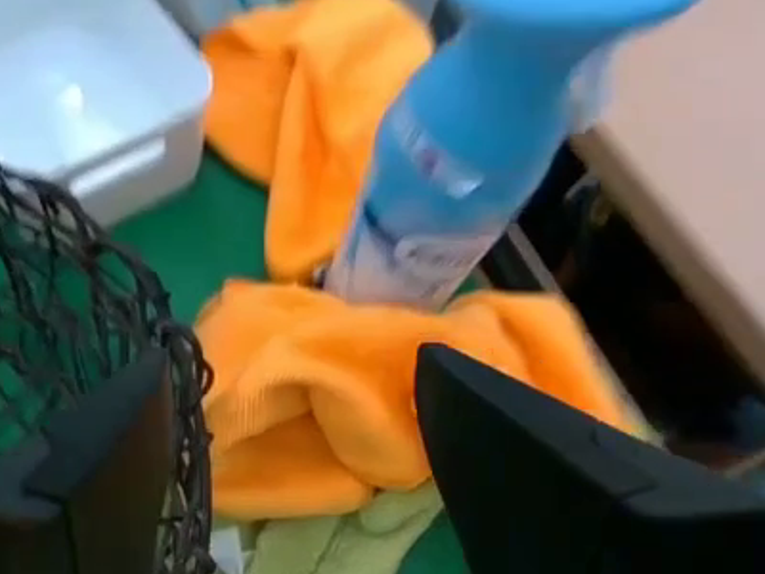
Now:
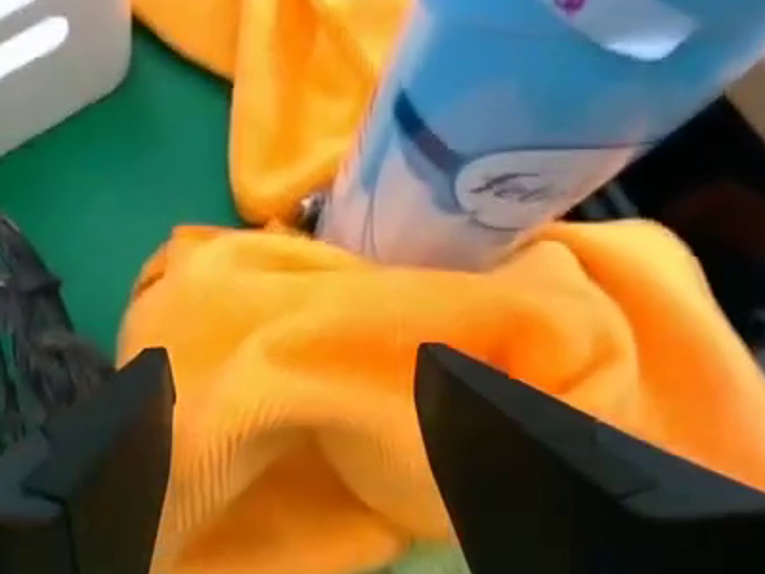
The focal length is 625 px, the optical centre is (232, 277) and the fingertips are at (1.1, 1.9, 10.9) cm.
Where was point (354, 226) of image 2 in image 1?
[344, 282]
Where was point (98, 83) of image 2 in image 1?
[177, 181]
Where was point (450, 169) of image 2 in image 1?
[393, 242]
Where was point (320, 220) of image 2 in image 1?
[325, 283]
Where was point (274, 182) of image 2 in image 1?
[296, 253]
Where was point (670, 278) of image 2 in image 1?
[554, 327]
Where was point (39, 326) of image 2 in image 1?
[152, 322]
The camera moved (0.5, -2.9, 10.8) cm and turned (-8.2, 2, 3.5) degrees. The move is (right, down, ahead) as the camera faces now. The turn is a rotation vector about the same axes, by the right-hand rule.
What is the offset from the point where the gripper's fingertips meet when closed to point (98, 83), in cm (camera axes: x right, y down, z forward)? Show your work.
In image 1: (177, 181)
Lens distortion: small
Corrected for the turn = (177, 181) rotated by (8.2, -2, -3.5) degrees = (144, 91)
Shift in x = 144 - 98 = 46 px
Pixels from centre = 144 - 232 = -88 px
Depth = (focal length × move right - pixels from centre × move ahead) / shift = (625 × 0.5 - (-88) × 10.8) / 46 = (312.5 - (-950.4)) / 46 = 1262.9 / 46 = 27.5 cm
Right of the camera = (x - centre x) × depth / focal length = (98 - 232) × 27.5 / 625 = -5.9 cm
Down from the camera = (y - centre y) × depth / focal length = (83 - 277) × 27.5 / 625 = -8.5 cm
Offset = (right, down, depth) - fingertips = (-5.9, -8.5, 27.5) - (1.1, 1.9, 10.9) = (-7.0, -10.4, 16.6) cm
Between the fingers? no
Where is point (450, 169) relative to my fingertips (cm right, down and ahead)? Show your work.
In image 1: (393, 242)
Lens distortion: small
Corrected for the turn = (393, 242) rotated by (8.2, -2, -3.5) degrees = (368, 142)
Shift in x = 368 - 450 = -82 px
Pixels from centre = 368 - 232 = 136 px
Depth = (focal length × move right - pixels from centre × move ahead) / shift = (625 × 0.5 - 136 × 10.8) / (-82) = (312.5 - 1468.8) / (-82) = -1156.3 / (-82) = 14.1 cm
Right of the camera = (x - centre x) × depth / focal length = (450 - 232) × 14.1 / 625 = 4.9 cm
Down from the camera = (y - centre y) × depth / focal length = (169 - 277) × 14.1 / 625 = -2.4 cm
Offset = (right, down, depth) - fingertips = (4.9, -2.4, 14.1) - (1.1, 1.9, 10.9) = (3.8, -4.3, 3.2) cm
Between the fingers? no
